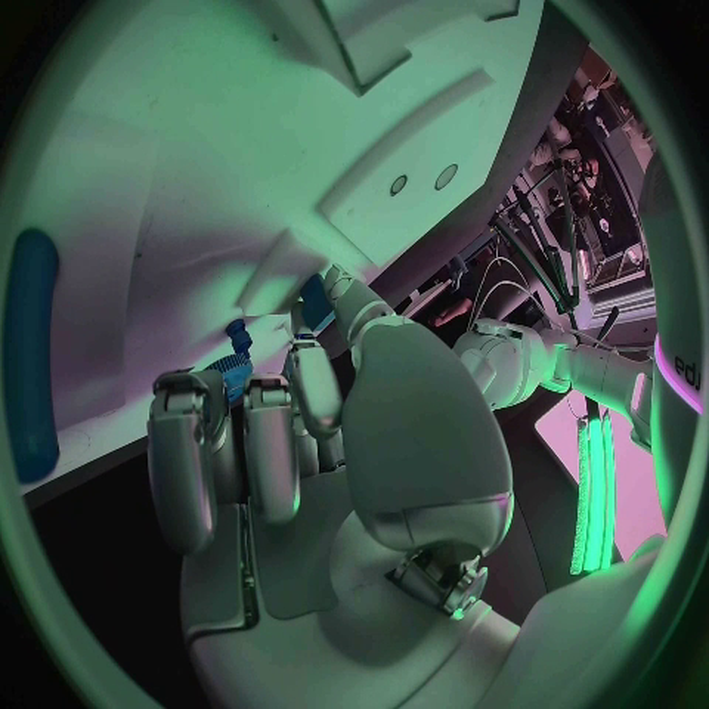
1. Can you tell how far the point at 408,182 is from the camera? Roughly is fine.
0.10 metres
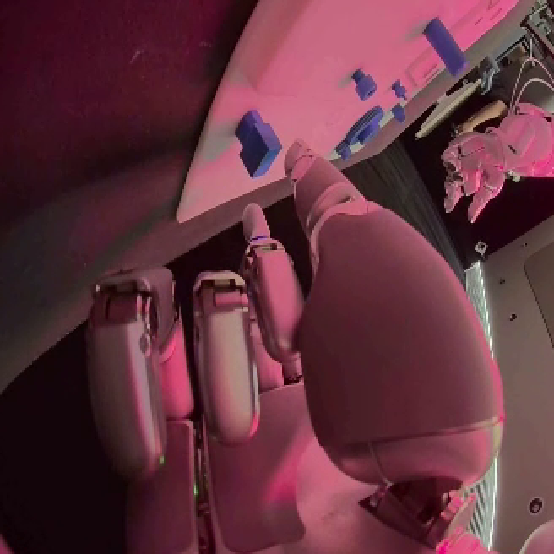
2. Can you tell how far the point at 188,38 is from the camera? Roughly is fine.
0.06 metres
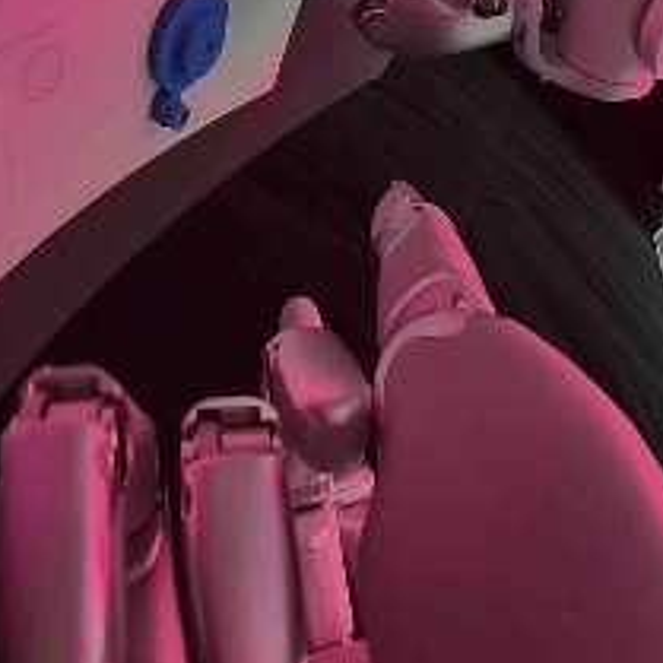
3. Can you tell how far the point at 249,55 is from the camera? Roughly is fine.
0.34 metres
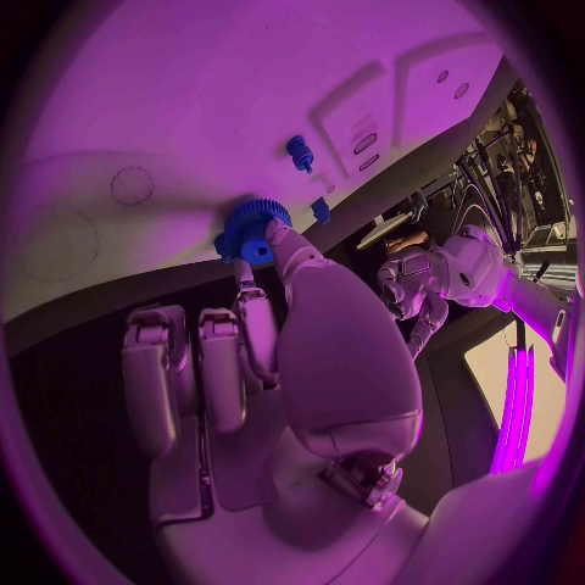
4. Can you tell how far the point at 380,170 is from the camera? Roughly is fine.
0.18 metres
